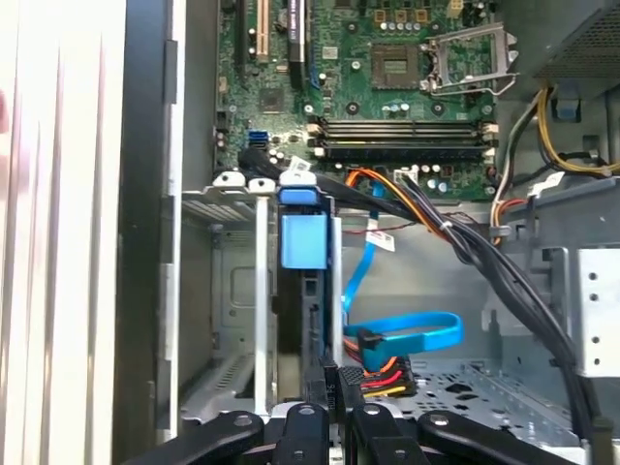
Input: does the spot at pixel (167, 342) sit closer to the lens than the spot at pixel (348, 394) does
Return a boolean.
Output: false
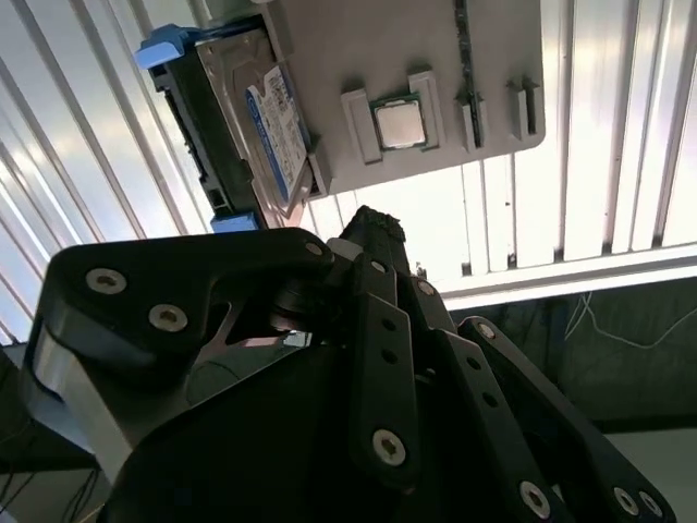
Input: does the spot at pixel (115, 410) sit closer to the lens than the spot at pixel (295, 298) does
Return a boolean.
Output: true
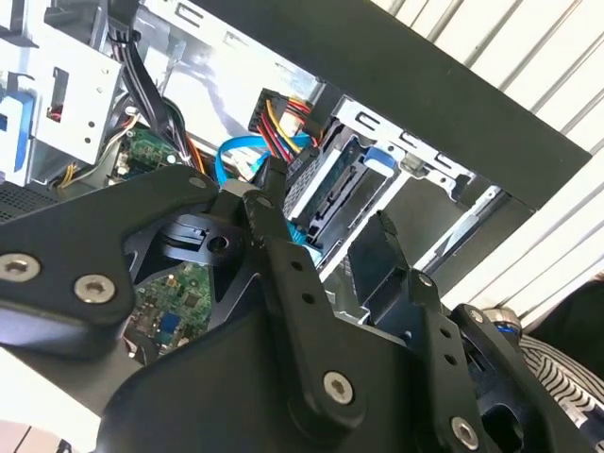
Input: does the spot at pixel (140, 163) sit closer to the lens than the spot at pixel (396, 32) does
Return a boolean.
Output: false
